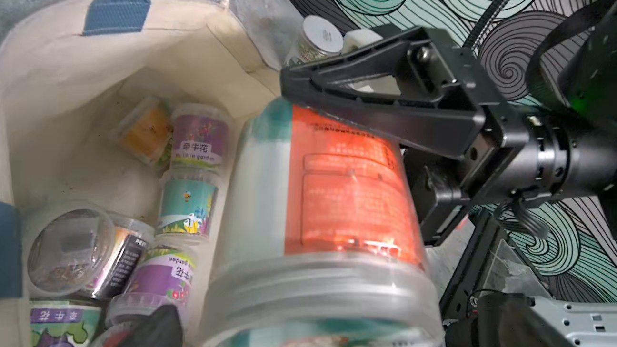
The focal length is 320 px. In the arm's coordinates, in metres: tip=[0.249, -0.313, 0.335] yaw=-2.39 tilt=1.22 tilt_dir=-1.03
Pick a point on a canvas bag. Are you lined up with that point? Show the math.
Canvas bag: at (52, 78)
Spot straight below the gripper: (341, 311)
Error right in the image: about -0.146 m
Error up in the image: about 0.134 m
Image right, in the arm's axes = (cos(yaw), sin(yaw)) = (cos(-2.39), sin(-2.39)) = (-0.731, -0.683)
Image up, in the arm's axes = (-sin(yaw), cos(yaw)) = (0.683, -0.731)
Move = error right * image right + error up * image up = -0.146 * (-0.731, -0.683) + 0.134 * (0.683, -0.731) = (0.198, 0.002) m
New position = tip + move = (0.249, -0.313) + (0.198, 0.002) = (0.447, -0.311) m
Length of the move = sqrt(0.198^2 + 0.002^2) = 0.198 m
Lined up (within 0.02 m)? 0.198 >= 0.02, so no
